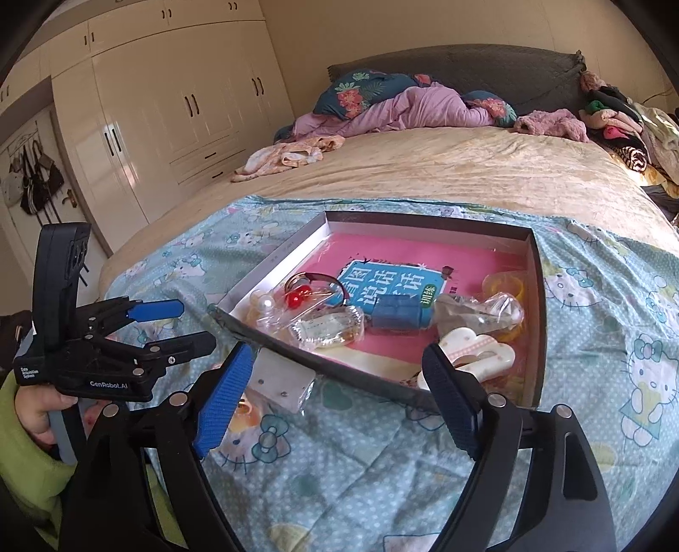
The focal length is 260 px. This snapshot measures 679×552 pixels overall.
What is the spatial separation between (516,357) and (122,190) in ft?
7.65

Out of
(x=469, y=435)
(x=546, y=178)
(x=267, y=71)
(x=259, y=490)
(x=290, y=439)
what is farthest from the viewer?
(x=267, y=71)

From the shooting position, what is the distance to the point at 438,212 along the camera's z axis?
0.38 meters

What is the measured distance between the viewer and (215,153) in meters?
2.00

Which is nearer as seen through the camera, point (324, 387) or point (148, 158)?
point (324, 387)

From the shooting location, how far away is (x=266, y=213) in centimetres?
56.2

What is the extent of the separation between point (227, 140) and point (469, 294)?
99.62 inches

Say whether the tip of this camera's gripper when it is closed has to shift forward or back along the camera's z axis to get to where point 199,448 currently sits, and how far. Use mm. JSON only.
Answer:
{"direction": "back", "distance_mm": 72}

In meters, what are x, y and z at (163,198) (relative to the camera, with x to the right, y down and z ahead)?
(-1.440, -0.665, 1.737)

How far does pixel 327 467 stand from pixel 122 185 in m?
2.26

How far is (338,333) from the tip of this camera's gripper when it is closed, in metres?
0.09

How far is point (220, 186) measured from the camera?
1103mm

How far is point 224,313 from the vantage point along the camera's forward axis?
0.827ft

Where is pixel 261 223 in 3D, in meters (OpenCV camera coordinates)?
(-0.159, -0.115, 0.521)

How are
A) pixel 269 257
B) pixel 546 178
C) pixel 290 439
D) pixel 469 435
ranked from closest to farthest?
pixel 469 435, pixel 290 439, pixel 269 257, pixel 546 178

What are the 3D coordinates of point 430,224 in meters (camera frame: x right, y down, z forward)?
(0.119, -0.070, 0.315)

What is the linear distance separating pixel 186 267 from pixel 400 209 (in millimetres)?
417

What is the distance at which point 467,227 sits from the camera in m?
0.29

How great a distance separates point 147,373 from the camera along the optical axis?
0.11 meters

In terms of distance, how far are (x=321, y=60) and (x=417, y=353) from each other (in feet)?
9.18

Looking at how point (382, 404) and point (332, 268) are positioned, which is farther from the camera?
point (332, 268)

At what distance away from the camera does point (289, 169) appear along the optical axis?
38.44 inches

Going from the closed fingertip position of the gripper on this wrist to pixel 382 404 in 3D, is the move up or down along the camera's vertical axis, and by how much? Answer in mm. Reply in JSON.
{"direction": "down", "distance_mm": 57}

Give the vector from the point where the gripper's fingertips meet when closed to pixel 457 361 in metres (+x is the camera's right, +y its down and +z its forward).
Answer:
(0.082, 0.020, 0.031)

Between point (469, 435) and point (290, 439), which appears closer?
point (469, 435)

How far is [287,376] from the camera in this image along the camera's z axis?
0.671ft

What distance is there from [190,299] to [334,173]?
0.56 m
